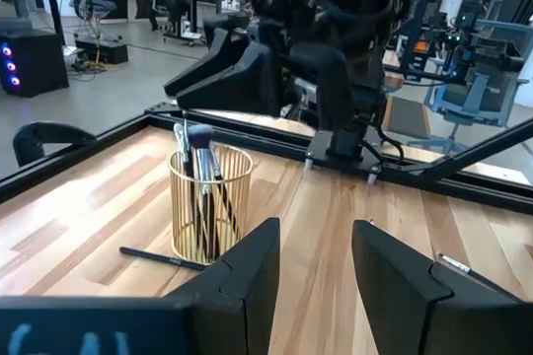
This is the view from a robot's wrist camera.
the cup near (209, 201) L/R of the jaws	left
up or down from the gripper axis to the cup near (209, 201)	down
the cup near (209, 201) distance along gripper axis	0.176 meters
